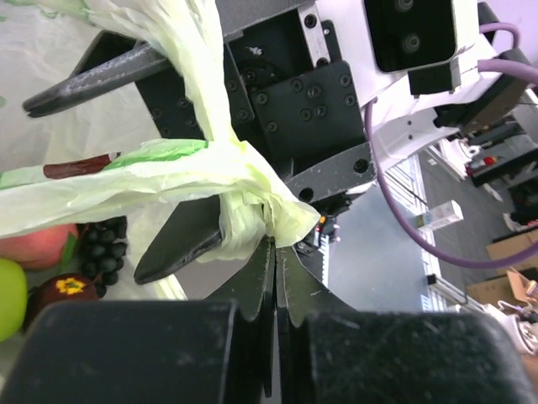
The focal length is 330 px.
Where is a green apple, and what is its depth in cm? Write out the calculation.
Pixel: (7, 295)
Endpoints: (13, 262), (13, 334)
Apparent span = 334 - 262 = 72 px
Real span ≈ 6.6 cm
Depth = focal length · real span / apparent span = 330 · 6.6 / 72 = 30.2 cm
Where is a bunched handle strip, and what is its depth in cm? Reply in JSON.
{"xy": [252, 215], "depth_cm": 13.4}
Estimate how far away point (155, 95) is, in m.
0.16
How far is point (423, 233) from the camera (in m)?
1.03
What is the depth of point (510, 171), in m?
4.05
